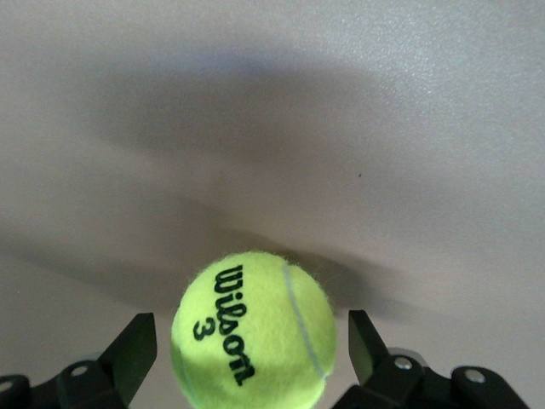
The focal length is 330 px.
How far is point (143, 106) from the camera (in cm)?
14.1
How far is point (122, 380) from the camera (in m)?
0.117
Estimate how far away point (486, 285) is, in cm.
15.1
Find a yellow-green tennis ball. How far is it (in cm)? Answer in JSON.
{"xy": [254, 334], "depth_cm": 10.9}
